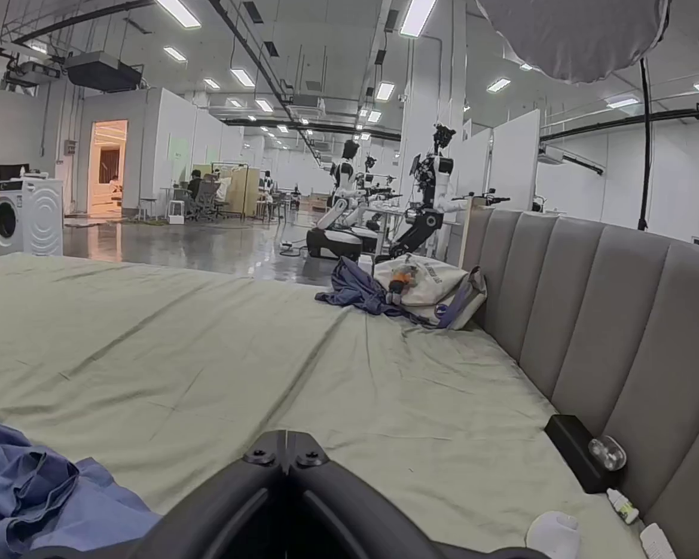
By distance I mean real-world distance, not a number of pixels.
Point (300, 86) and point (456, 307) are 839.0 cm apart.
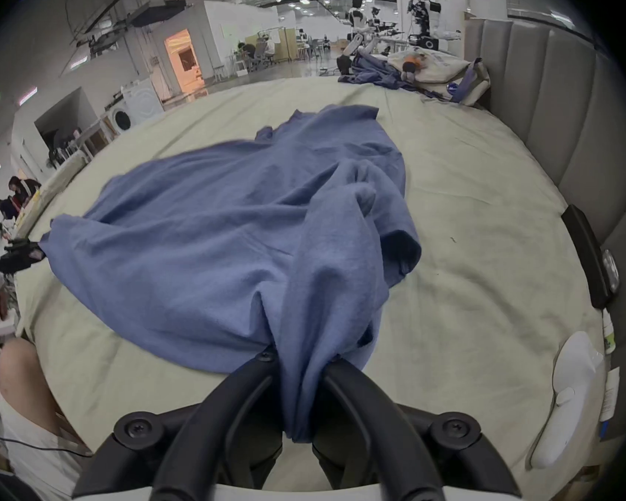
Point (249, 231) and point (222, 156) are 19.7 cm apart.
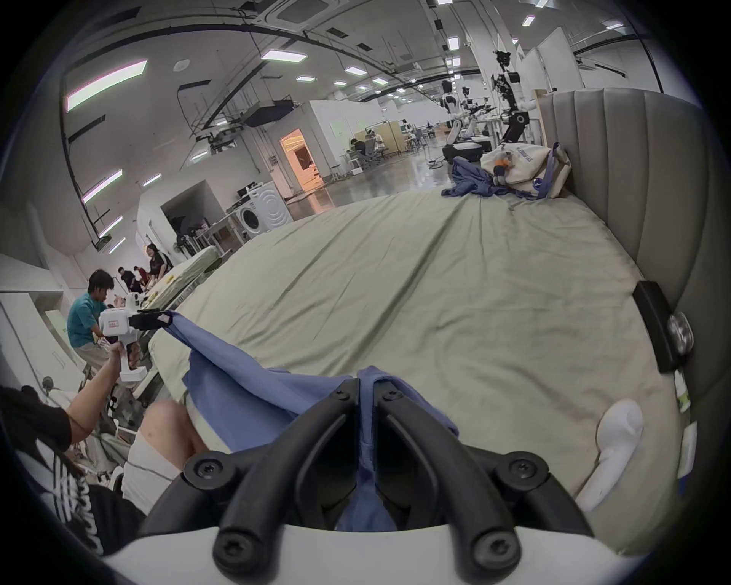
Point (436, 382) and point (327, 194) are 546.3 cm apart.
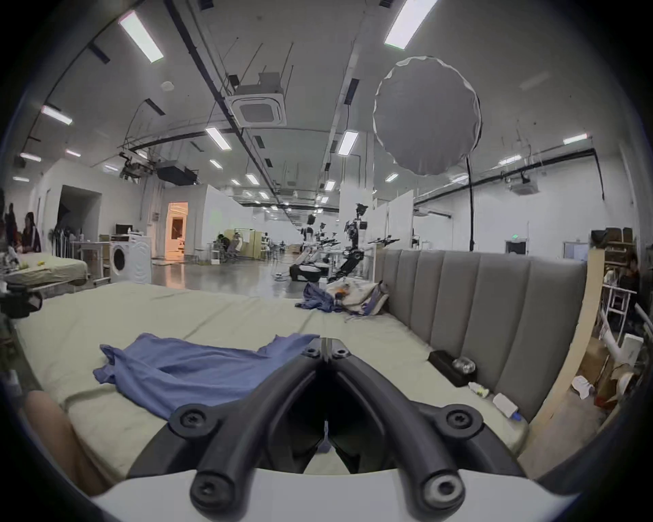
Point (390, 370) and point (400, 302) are 43.4 cm apart.
